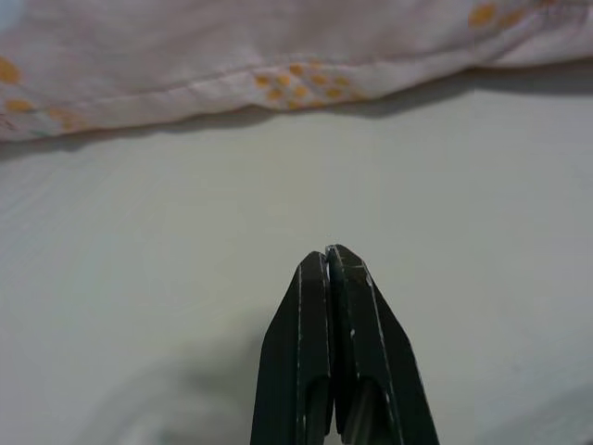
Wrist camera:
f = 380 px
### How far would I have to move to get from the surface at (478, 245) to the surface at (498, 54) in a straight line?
Around 0.084 m.

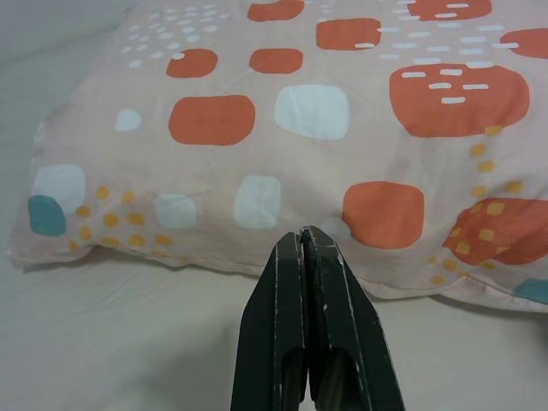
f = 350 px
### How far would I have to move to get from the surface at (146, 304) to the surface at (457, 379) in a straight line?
Around 0.291 m.

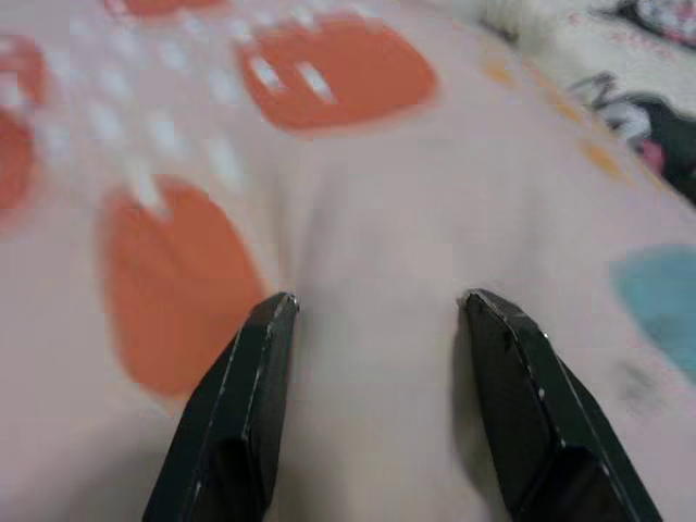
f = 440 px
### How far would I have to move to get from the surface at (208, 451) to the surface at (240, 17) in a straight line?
Around 0.170 m.

